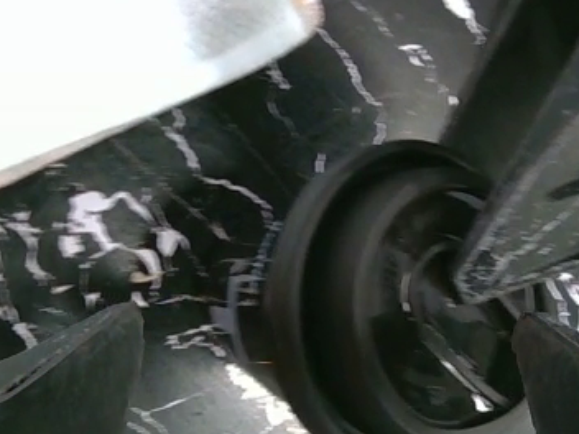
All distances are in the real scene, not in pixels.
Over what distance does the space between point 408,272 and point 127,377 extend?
6.8cm

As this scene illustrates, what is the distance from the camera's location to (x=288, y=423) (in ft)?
0.845

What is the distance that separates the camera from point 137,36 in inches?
8.70

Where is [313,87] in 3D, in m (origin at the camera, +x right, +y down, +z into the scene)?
(0.010, -0.054, 0.269)

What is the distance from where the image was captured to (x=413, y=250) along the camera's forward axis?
0.153 meters

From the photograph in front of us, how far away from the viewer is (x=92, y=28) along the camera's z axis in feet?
0.705

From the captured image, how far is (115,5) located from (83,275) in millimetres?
93

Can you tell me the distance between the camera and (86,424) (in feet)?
0.384

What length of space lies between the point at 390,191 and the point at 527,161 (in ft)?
0.106

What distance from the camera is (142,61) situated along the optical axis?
0.730 ft

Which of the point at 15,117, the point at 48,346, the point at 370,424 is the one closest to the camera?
the point at 48,346

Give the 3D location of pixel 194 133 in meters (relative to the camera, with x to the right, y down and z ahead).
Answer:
(-0.036, -0.031, 0.250)

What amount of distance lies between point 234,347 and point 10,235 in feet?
0.294

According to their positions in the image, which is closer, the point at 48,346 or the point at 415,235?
the point at 48,346

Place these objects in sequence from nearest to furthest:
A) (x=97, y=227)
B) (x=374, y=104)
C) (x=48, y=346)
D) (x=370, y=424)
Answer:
1. (x=48, y=346)
2. (x=370, y=424)
3. (x=97, y=227)
4. (x=374, y=104)

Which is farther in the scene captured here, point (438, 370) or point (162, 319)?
point (162, 319)

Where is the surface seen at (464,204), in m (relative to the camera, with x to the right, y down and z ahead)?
(0.045, -0.003, 0.162)

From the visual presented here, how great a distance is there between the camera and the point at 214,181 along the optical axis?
0.252 meters

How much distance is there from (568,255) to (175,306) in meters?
0.145

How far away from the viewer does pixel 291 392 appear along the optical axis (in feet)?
0.488

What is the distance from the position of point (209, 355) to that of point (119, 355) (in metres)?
0.116

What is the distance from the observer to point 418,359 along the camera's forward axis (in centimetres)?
15.1

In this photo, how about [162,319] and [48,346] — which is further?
[162,319]
